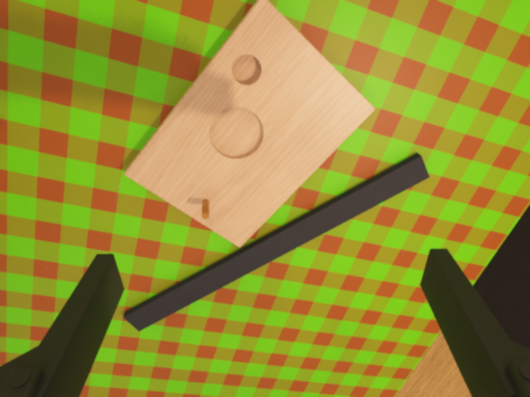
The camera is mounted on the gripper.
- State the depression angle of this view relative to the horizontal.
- 60°
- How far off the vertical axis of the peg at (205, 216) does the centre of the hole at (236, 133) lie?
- 51 mm
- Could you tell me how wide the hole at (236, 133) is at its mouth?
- 33 mm
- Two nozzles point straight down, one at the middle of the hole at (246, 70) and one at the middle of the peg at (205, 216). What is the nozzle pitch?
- 87 mm
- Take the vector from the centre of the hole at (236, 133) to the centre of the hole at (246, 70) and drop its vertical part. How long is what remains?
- 38 mm
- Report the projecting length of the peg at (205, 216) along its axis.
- 18 mm
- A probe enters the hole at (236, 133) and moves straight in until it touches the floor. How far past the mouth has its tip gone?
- 4 mm
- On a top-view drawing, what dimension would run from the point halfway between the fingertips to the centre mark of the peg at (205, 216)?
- 48 mm
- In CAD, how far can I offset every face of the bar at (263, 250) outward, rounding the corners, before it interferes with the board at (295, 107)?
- 6 mm
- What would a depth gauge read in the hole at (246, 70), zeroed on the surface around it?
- 6 mm
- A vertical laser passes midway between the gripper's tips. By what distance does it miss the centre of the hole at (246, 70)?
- 43 mm
